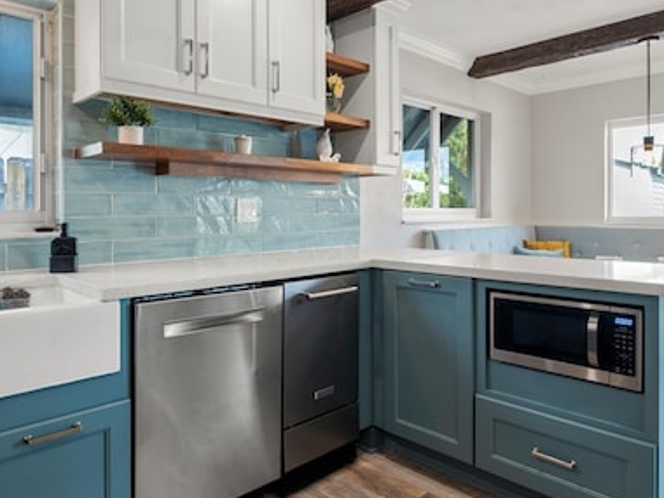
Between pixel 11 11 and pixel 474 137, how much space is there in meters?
3.99

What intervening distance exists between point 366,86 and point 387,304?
1371 millimetres

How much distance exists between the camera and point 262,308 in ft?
6.47

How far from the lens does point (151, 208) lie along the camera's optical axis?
2300mm

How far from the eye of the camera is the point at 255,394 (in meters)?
1.99

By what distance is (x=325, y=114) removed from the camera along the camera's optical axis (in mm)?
2778

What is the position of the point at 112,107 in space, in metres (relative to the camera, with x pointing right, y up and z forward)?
(-0.91, 0.59, 2.09)

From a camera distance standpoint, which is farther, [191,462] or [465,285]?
[465,285]

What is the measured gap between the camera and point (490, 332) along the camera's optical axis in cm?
210

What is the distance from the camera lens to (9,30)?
6.60 ft

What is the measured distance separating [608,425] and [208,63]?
6.75ft

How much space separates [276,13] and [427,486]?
88.8 inches

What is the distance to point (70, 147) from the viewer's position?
2060 mm

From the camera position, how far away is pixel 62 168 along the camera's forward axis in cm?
204

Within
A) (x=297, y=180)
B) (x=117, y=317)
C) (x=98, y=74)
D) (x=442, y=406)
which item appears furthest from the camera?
(x=297, y=180)

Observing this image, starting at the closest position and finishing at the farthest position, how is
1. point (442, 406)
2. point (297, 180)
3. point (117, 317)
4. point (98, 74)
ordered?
point (117, 317)
point (98, 74)
point (442, 406)
point (297, 180)

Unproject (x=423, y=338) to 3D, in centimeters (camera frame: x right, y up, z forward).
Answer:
(39, -38, 231)

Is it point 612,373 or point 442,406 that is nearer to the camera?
point 612,373

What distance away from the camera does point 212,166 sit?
2.40 metres

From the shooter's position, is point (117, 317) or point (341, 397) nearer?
point (117, 317)

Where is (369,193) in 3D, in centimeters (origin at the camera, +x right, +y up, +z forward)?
(24, 38, 352)

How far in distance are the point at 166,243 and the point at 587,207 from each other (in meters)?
4.35

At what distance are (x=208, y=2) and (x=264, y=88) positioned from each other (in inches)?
17.4
